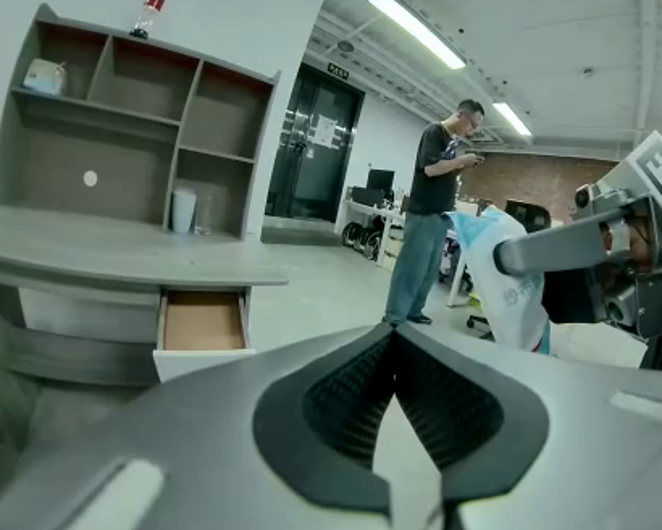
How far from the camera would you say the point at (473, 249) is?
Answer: 6.1 inches
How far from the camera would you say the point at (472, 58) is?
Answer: 77.8 inches
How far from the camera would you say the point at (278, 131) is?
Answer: 35.2 inches
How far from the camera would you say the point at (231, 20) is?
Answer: 24.3 inches
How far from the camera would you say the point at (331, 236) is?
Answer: 160.9 inches
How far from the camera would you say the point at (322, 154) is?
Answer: 148.4 inches
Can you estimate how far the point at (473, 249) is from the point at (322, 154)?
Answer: 159.1 inches
